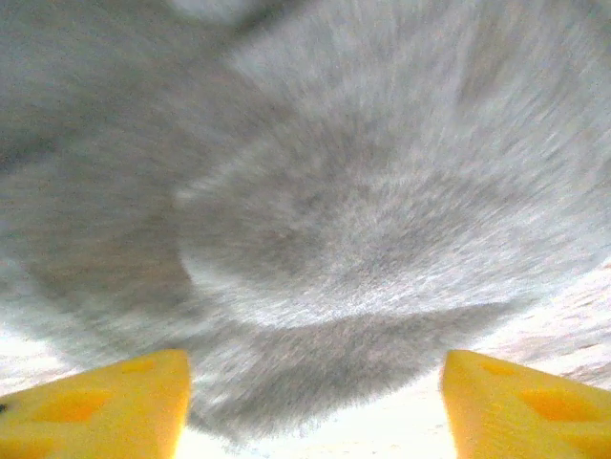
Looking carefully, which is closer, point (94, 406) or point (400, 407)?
point (94, 406)

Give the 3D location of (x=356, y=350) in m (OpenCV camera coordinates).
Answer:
(0.017, 0.043, 0.135)

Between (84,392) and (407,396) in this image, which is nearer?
(84,392)

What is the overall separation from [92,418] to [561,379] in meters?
0.09

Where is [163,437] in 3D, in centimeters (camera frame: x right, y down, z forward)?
(-3.1, 4.4, 8.0)

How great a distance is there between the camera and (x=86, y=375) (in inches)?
2.96

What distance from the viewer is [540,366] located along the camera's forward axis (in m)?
0.19

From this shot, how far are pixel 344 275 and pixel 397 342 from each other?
3.9 cm

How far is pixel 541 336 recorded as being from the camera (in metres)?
0.19

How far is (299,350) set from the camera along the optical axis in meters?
0.13

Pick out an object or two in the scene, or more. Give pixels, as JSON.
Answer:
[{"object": "grey cloth", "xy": [315, 239]}]

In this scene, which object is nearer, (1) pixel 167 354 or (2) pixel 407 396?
(1) pixel 167 354

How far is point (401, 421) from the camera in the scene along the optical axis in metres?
0.18

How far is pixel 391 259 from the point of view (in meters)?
0.12

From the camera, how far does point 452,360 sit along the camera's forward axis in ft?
0.29

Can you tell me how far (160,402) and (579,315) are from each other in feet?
0.67

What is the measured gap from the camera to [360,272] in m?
0.12
